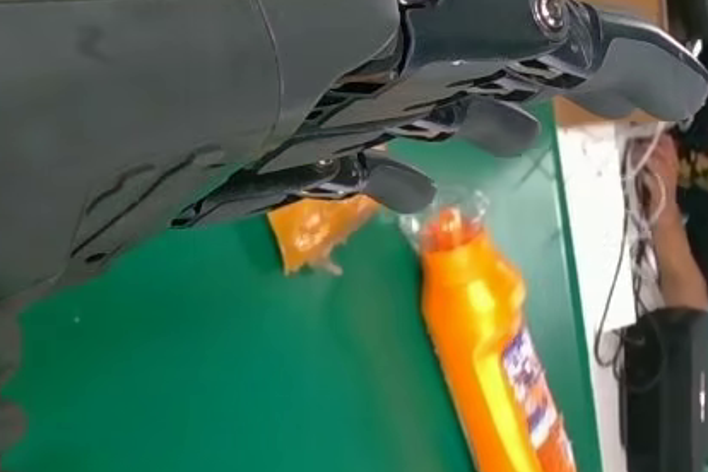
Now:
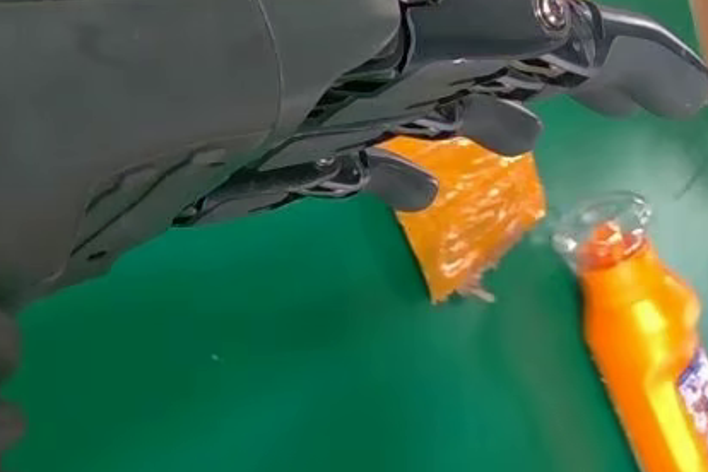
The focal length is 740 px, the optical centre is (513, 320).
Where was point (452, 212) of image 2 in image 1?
hidden
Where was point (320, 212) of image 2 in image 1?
hidden
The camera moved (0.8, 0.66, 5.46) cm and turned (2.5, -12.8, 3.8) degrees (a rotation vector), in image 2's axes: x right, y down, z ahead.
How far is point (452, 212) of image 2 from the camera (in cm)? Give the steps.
Match in image 1: hidden, so can't triangulate
Depth ≈ 40.9 cm
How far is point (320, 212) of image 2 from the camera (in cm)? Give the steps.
Match in image 1: hidden, so can't triangulate
Depth ≈ 34.7 cm
